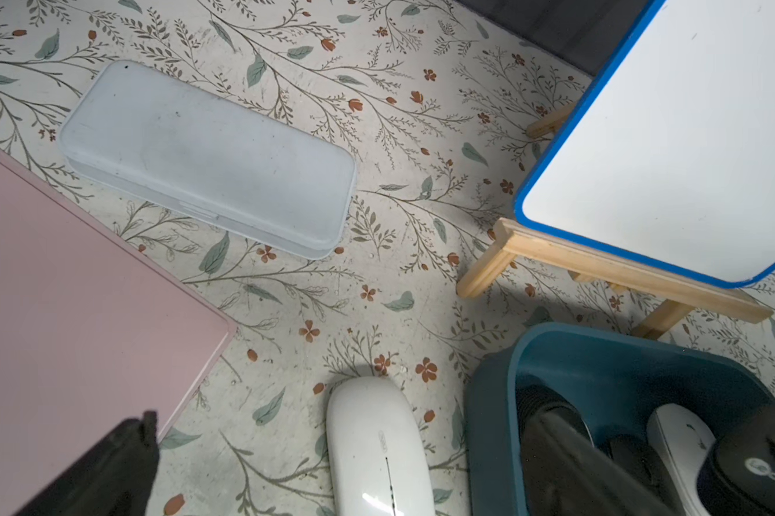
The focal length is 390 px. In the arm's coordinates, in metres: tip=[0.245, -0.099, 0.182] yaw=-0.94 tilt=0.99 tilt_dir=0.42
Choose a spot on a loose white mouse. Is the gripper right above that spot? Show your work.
Loose white mouse: pixel (381, 475)
Where the gripper would land: (250, 438)
Offset right in the picture ≈ 0.072 m
Offset up in the picture ≈ -0.018 m
Picture right, in the arm's axes = (cos(yaw), sin(yaw)) = (cos(-0.94), sin(-0.94)) = (0.590, -0.808)
Picture up, in the arm's axes = (-sin(yaw), cos(yaw)) = (0.808, 0.590)
Move = offset right × picture right + offset up × picture up = 0.072 × (0.590, -0.808) + (-0.018) × (0.808, 0.590) = (0.028, -0.069) m
Target = tip + move = (0.245, -0.099) + (0.028, -0.069) = (0.273, -0.168) m
Length of the move = √(0.028² + (-0.069)²) = 0.074 m
Lined up (within 0.02 m)? 0.074 ≥ 0.02, so no
